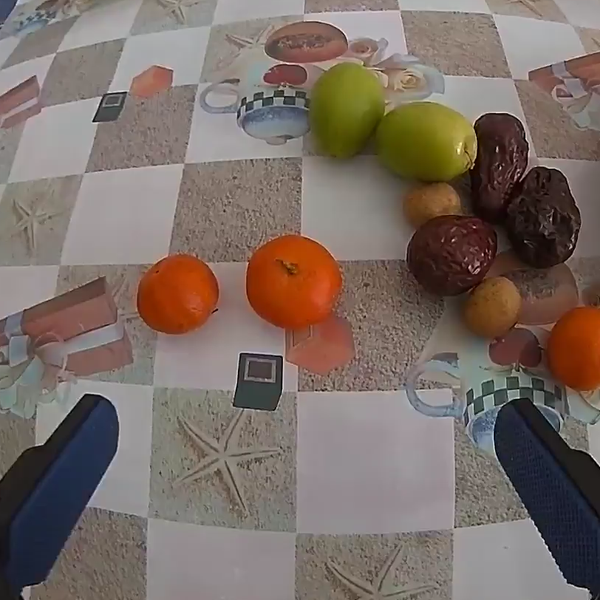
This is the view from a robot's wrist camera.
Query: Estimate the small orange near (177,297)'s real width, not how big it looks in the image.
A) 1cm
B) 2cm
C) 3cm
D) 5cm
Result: C) 3cm
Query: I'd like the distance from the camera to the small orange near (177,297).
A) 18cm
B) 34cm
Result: A) 18cm
